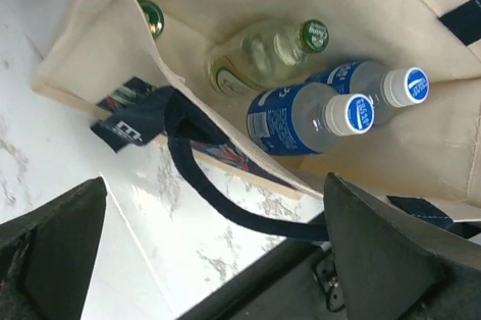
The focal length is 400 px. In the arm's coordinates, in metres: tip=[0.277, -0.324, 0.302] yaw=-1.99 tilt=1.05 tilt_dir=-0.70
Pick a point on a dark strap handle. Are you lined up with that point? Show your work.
Dark strap handle: at (188, 123)
Going straight down, the gripper lands at: (95, 182)
Offset right in the picture: about 0.013 m
Offset up in the picture: about 0.032 m
Picture right, in the arm's axes = (cos(yaw), sin(yaw)) = (cos(-1.99), sin(-1.99)) = (-0.407, -0.913)
Picture up, in the arm's axes = (-sin(yaw), cos(yaw)) = (0.913, -0.407)
Move = offset right * picture right + offset up * picture up = 0.013 * (-0.407, -0.913) + 0.032 * (0.913, -0.407) = (0.024, -0.025) m
Target = tip + move = (0.277, -0.324) + (0.024, -0.025) = (0.301, -0.349) m
Length of the move = sqrt(0.024^2 + (-0.025)^2) = 0.035 m
Lined up (within 0.02 m)? 0.035 >= 0.02, so no
